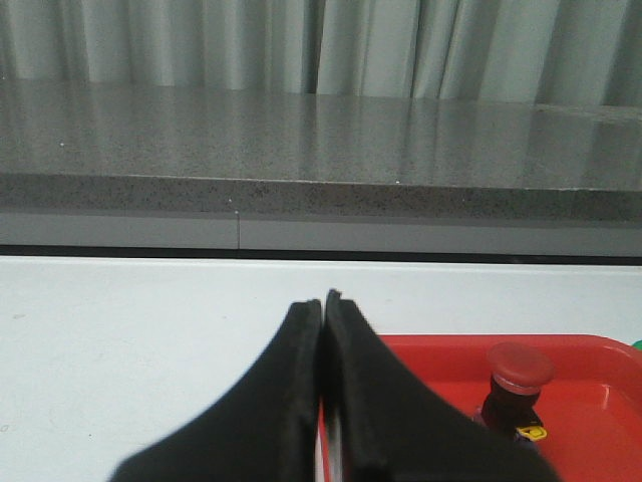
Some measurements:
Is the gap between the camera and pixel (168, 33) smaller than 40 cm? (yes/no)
no

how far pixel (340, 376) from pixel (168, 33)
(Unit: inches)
Looks like 40.5 in.

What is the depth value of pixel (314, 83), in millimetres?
Somewhere near 1054 mm.

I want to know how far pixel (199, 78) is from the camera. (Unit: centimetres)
105.4 cm.

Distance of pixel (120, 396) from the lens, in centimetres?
36.6 cm, roughly.

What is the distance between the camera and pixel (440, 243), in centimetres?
About 58.9 cm from the camera.

